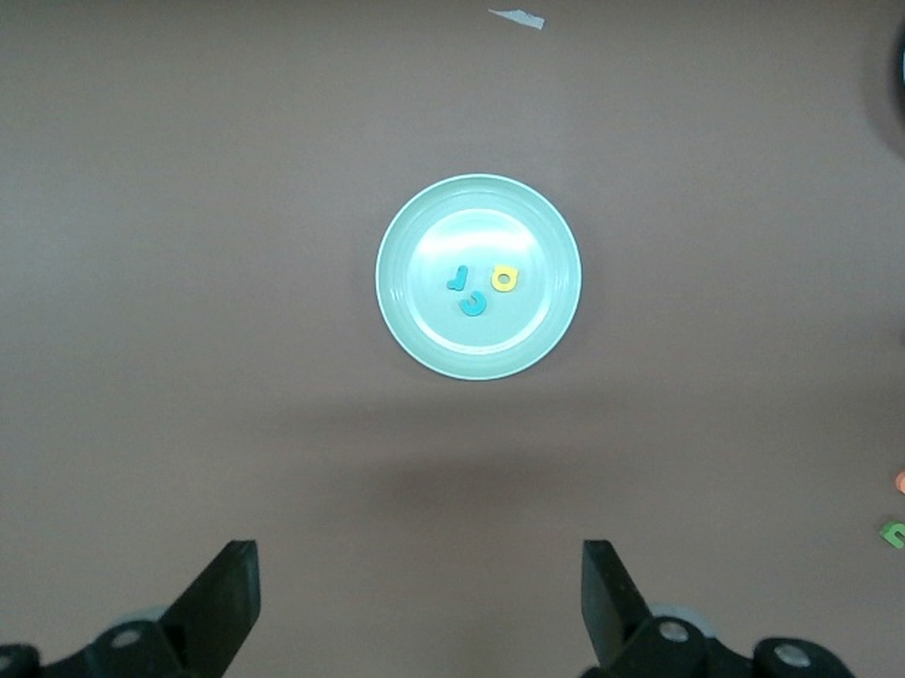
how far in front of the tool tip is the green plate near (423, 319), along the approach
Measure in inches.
Approximately 15.5 inches.
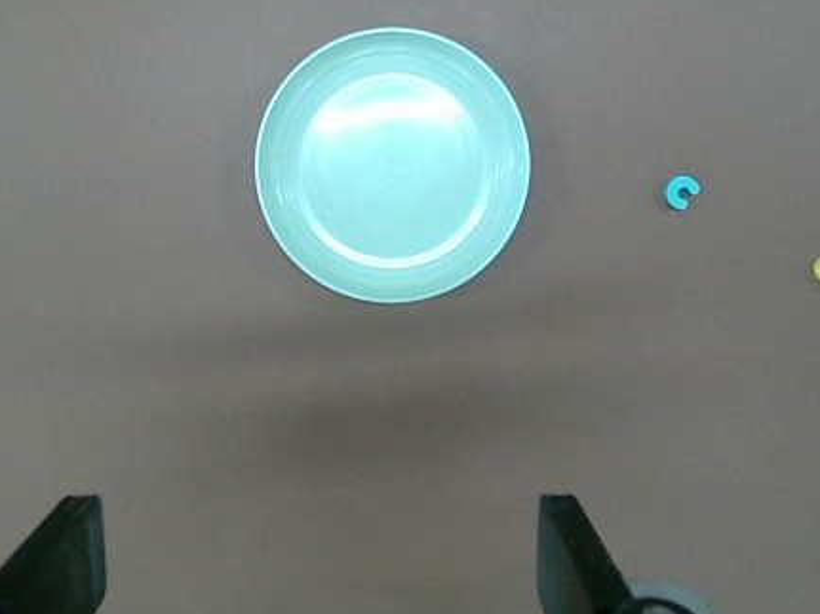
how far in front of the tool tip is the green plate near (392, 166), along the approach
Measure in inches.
Approximately 15.6 inches.
